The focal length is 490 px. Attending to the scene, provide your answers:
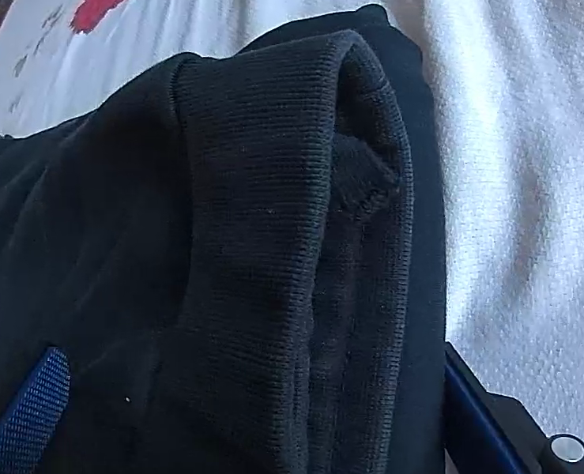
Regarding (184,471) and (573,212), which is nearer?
(184,471)

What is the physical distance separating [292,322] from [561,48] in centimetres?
11.5

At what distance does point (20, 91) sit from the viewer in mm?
400

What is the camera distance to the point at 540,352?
0.104 meters

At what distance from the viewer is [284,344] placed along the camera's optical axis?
7.4cm

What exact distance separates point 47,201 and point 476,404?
0.141 meters

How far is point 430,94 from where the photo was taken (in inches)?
5.40

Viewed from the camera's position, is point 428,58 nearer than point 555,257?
No

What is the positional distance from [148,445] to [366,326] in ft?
0.154

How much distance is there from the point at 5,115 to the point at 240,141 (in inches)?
16.98

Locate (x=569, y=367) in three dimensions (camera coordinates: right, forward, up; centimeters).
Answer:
(6.6, 9.9, -3.1)

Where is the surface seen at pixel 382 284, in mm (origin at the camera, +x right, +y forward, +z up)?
(17, 92, -9)

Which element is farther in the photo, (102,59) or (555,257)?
(102,59)

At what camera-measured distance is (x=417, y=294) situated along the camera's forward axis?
0.342 feet

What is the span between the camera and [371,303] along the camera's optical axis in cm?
9.2

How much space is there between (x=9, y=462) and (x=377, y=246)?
0.082 meters

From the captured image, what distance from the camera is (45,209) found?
15.2 cm

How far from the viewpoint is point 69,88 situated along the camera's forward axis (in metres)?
0.318

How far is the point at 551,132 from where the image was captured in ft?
0.384

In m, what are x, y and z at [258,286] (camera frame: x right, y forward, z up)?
(-0.005, 0.079, -0.008)

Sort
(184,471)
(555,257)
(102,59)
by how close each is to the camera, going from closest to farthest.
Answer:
(184,471), (555,257), (102,59)

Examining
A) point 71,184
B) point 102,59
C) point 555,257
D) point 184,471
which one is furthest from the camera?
point 102,59
